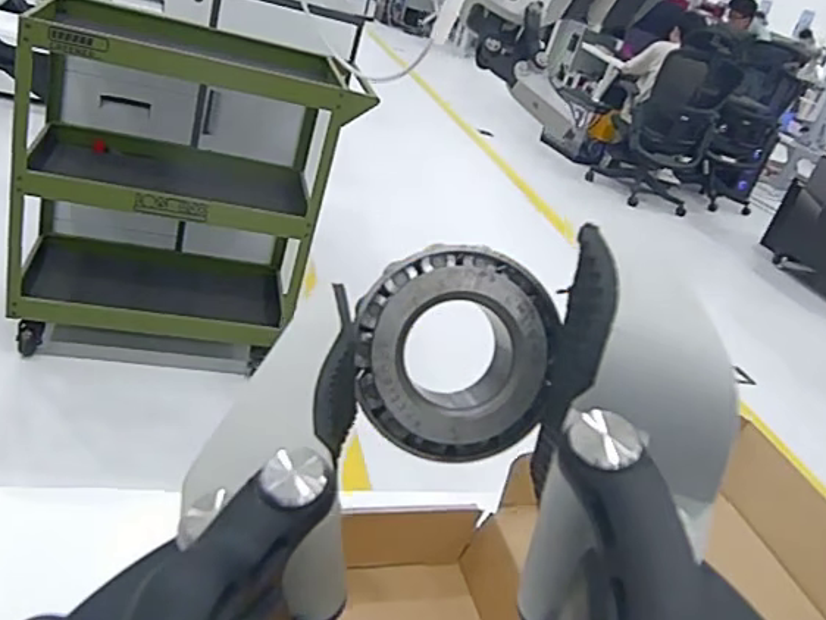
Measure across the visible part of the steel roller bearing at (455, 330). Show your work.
Real size ≈ 3.9 cm
Edge pixels: (429, 459), (473, 249)
Size in pixels = sqrt((473 - 429)^2 + (459 - 249)^2) = 215 px
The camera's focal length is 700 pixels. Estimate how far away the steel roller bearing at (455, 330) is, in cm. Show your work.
Depth = focal length * real size / size in pixels = 700 * 3.9 / 215 = 12.7 cm
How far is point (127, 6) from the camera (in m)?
1.632
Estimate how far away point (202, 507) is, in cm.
8.6
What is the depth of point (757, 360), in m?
2.638
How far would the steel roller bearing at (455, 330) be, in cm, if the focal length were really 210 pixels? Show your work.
Depth = focal length * real size / size in pixels = 210 * 3.9 / 215 = 3.8 cm
